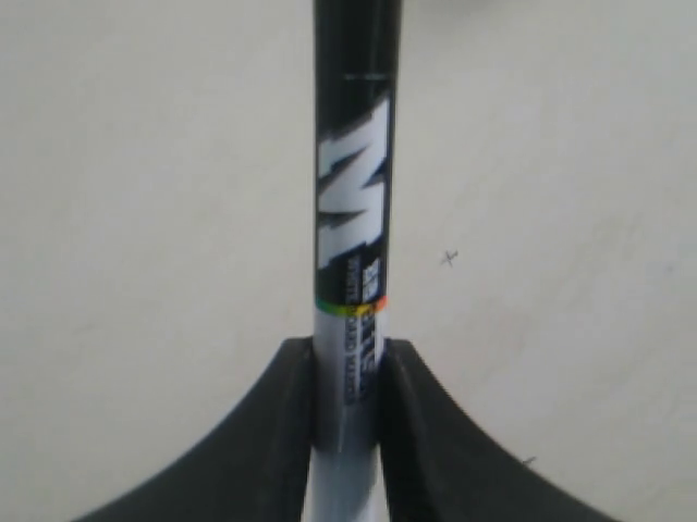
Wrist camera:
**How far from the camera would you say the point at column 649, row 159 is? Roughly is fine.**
~10 in

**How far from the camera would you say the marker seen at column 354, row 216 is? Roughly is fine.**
~4 in

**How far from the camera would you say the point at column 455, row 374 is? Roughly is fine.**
~11 in

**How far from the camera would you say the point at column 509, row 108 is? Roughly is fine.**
~11 in

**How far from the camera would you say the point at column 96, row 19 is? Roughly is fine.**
~12 in

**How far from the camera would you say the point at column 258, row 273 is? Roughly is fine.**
~11 in

